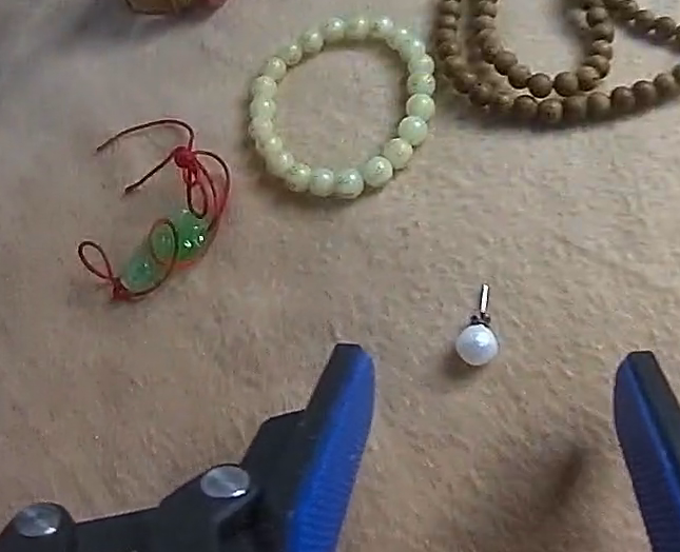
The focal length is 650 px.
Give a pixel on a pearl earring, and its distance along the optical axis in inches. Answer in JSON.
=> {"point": [479, 341], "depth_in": 5.4}
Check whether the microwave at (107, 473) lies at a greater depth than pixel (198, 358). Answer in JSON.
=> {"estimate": null}
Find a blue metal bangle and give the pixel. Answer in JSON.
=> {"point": null}
